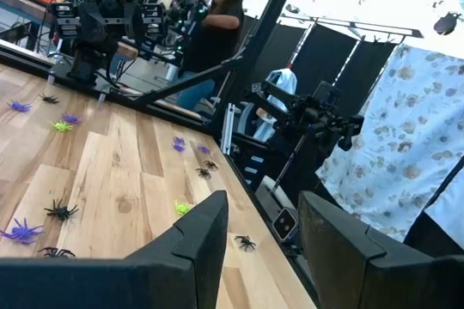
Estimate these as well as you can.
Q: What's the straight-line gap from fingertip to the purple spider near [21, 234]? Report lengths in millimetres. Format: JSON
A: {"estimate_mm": 280}
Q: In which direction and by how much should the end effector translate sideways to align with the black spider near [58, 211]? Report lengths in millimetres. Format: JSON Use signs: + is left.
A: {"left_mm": 218}
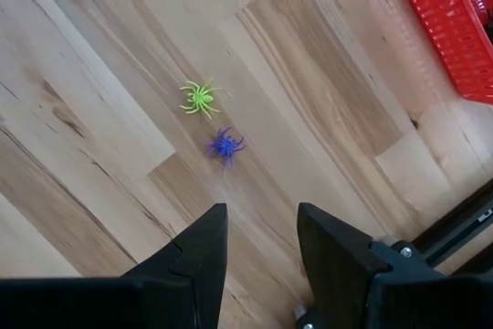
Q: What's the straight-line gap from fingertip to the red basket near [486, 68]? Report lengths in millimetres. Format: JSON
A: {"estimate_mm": 219}
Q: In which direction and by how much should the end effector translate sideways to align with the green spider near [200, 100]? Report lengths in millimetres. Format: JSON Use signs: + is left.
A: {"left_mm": 42}
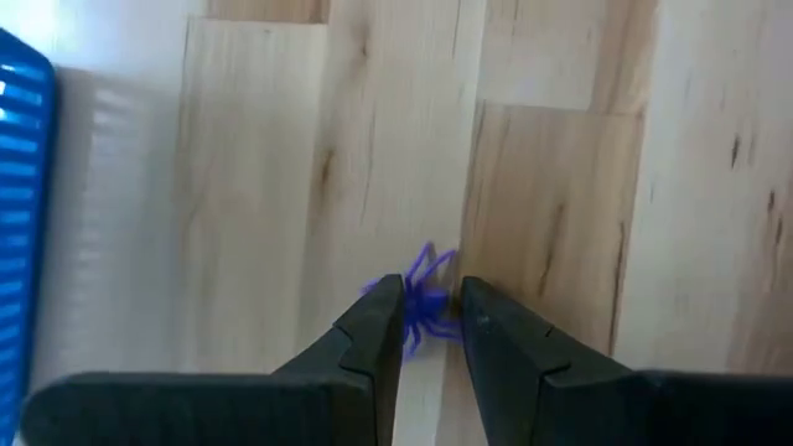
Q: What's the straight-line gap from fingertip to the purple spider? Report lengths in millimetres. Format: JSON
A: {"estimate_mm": 3}
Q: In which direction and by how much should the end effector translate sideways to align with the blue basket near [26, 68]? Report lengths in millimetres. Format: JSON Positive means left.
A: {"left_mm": 115}
